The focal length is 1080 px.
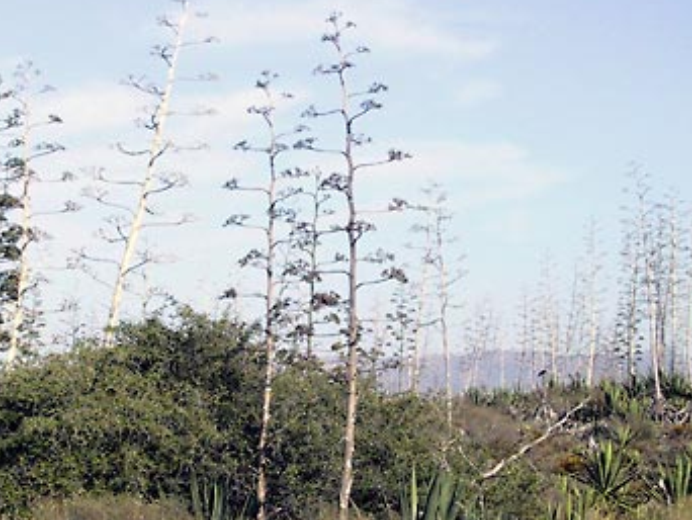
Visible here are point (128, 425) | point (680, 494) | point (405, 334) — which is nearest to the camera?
point (128, 425)

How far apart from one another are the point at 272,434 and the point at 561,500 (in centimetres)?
463

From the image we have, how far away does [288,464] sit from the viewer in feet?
51.2

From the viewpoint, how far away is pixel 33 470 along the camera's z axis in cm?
1504

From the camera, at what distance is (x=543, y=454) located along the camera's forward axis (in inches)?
1012

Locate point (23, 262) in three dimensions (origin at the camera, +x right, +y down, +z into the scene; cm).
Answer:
(-760, 5, 2525)

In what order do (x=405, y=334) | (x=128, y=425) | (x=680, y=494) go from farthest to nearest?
(x=405, y=334) → (x=680, y=494) → (x=128, y=425)

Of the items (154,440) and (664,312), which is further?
(664,312)

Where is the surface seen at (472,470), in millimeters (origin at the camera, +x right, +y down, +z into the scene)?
(1926, 3209, 16520)

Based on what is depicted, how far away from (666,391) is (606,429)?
877cm

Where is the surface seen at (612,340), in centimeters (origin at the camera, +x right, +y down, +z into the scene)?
(1351, 411, 5496)

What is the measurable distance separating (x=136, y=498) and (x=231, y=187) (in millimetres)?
4493

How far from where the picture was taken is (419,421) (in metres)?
17.1

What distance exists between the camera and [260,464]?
15015mm

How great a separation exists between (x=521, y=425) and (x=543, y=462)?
24.6 feet

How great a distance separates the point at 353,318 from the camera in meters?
14.6

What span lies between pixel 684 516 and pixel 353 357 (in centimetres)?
708

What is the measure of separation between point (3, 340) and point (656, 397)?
1894 centimetres

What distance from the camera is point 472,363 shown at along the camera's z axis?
67.7 m

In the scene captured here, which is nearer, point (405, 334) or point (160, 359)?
point (160, 359)

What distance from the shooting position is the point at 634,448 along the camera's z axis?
2505 centimetres

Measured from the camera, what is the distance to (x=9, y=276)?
82.0ft

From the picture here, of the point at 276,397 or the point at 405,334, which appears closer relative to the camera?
the point at 276,397
